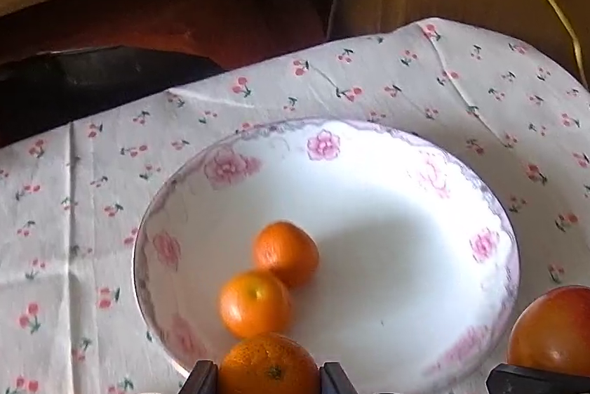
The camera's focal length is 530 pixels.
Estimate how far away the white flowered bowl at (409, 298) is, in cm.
25.2
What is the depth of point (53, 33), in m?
0.387
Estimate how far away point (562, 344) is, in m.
0.138
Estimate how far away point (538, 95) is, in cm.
35.9
